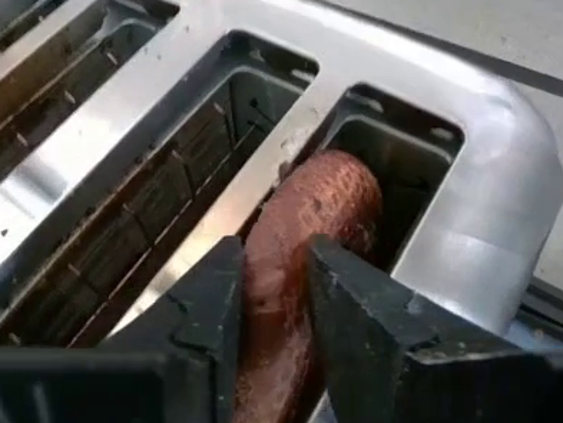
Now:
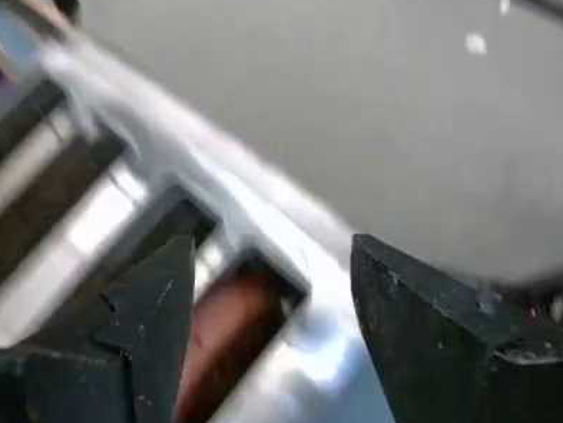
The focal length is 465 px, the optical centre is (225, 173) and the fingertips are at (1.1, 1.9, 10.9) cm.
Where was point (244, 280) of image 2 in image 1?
[345, 151]
